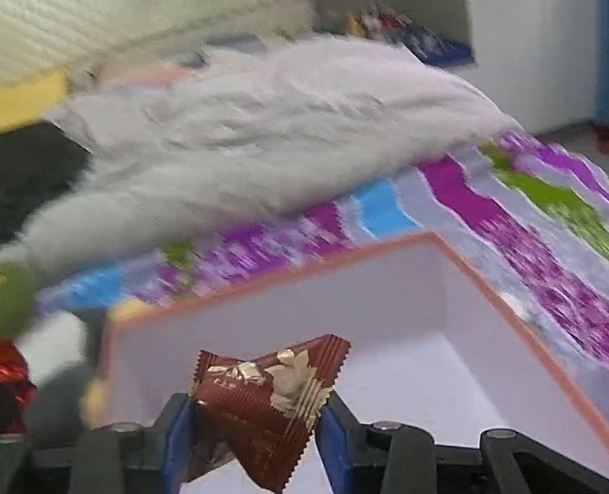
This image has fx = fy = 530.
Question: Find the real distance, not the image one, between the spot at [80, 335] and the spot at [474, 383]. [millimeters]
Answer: approx 375 millimetres

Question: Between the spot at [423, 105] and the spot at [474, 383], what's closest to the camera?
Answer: The nearer one is the spot at [474, 383].

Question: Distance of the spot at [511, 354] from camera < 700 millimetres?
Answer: Yes.

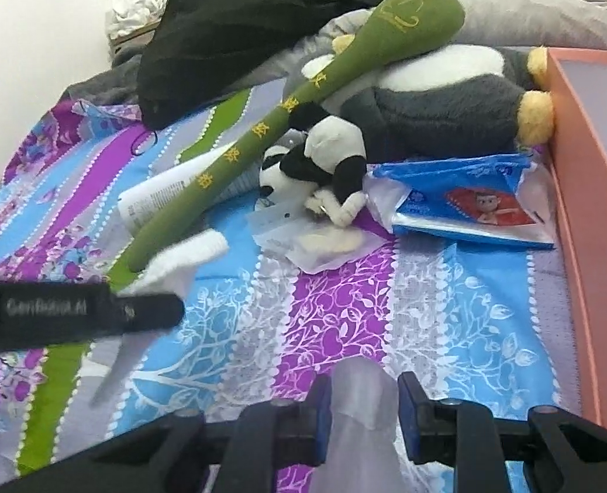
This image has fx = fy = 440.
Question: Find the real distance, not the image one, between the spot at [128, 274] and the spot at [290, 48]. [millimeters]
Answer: approx 443 millimetres

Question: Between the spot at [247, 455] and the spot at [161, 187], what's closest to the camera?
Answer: The nearer one is the spot at [247, 455].

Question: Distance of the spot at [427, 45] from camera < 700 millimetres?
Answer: Yes.

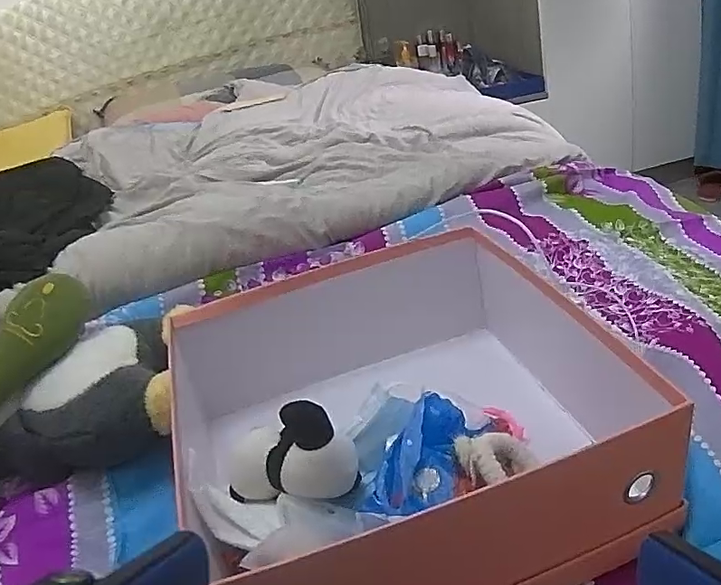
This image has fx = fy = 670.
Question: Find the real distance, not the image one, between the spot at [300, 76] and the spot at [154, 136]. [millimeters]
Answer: approx 678 millimetres

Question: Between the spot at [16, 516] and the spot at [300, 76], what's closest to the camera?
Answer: The nearer one is the spot at [16, 516].

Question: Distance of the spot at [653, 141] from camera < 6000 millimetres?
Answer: Yes.

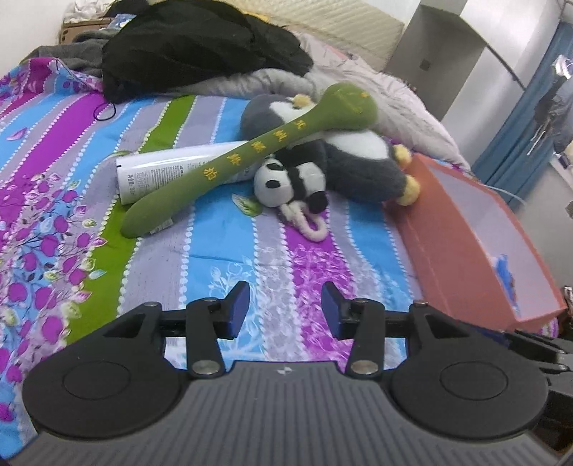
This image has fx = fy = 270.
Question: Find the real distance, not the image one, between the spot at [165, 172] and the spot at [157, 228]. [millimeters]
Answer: approx 68 millimetres

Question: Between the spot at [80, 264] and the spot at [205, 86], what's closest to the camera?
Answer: The nearer one is the spot at [80, 264].

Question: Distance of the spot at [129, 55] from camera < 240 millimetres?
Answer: No.

